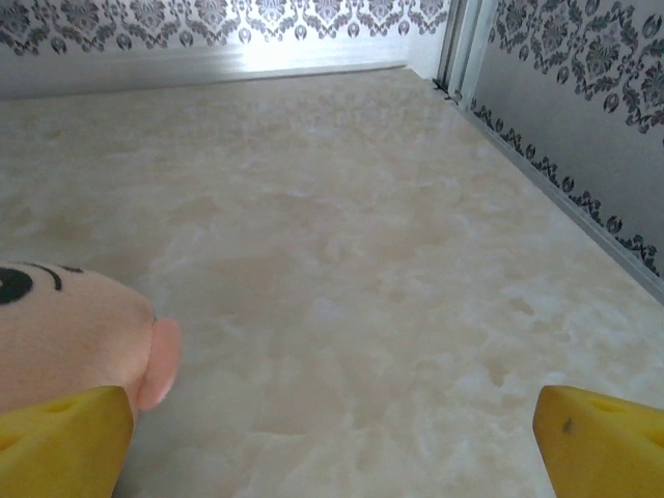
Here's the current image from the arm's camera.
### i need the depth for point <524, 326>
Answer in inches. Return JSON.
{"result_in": 8.5}

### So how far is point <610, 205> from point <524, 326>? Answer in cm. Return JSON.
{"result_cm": 19.4}

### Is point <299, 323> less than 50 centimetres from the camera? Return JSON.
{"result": true}

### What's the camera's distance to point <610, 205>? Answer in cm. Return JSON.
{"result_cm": 33.6}

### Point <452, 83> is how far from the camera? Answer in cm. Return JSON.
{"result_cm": 49.1}

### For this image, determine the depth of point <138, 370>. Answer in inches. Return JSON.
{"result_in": 5.2}

